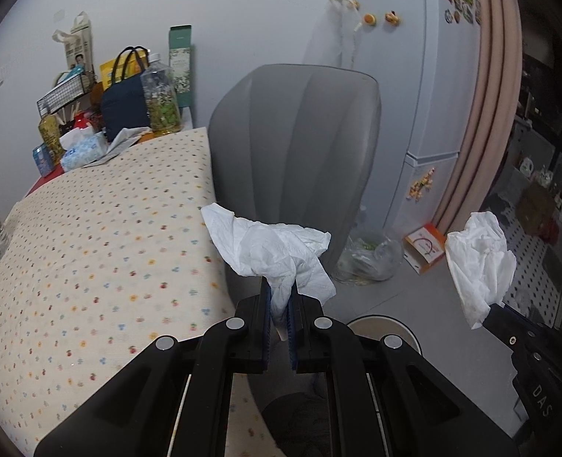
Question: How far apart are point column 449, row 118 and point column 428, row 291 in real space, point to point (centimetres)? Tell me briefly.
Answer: distance from point column 449, row 118 to point column 428, row 291 is roughly 83.0 cm

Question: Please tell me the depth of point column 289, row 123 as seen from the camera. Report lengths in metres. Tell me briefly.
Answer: Measured from the camera, point column 289, row 123 is 0.510 m away.

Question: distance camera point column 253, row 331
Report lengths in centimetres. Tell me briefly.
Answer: Along the camera's viewing axis, point column 253, row 331 is 7.9 cm out.

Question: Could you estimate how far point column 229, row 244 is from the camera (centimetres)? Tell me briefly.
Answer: The z-distance from the camera to point column 229, row 244 is 14.2 cm.

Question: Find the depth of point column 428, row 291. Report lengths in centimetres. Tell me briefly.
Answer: In camera coordinates, point column 428, row 291 has a depth of 95.6 cm.

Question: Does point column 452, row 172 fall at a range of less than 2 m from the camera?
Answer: Yes.

